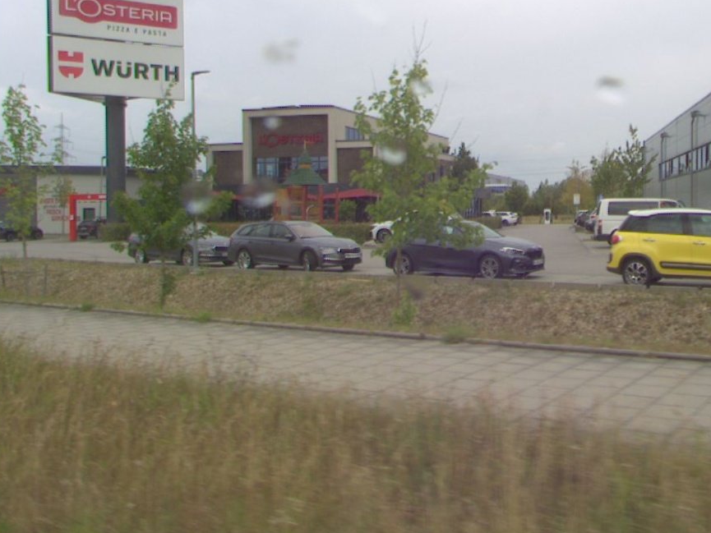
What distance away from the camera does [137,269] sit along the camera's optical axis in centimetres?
2761

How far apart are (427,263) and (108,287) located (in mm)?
11260

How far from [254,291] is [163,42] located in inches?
1503

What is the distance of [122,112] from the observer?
5634cm

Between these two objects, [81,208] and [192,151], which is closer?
[192,151]

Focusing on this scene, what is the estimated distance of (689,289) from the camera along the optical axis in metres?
15.7

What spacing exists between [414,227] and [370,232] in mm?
29540

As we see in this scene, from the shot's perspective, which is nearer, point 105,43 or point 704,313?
point 704,313

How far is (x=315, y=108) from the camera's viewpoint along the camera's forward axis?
6293cm

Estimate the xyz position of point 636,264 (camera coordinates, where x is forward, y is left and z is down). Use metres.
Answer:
(16.63, -6.00, -0.01)

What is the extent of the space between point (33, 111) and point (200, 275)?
255 inches

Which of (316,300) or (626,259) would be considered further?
(316,300)

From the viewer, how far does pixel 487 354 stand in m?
7.98

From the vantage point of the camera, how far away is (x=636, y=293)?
16.1m

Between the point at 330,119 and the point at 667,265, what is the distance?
4825cm

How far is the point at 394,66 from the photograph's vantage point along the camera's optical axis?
49.6 feet

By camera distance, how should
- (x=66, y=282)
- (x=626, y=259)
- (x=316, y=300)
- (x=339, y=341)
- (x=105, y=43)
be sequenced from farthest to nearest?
(x=105, y=43), (x=66, y=282), (x=316, y=300), (x=626, y=259), (x=339, y=341)

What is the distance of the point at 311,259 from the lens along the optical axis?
76.7 feet

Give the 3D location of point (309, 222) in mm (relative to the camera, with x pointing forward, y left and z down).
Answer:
(50743, 2708, -2625)

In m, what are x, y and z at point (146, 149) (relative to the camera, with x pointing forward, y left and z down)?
(18.93, 4.61, -2.55)

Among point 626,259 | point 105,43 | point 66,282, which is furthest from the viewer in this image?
point 105,43

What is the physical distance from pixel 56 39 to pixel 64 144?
31.4 metres

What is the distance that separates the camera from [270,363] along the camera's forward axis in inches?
320
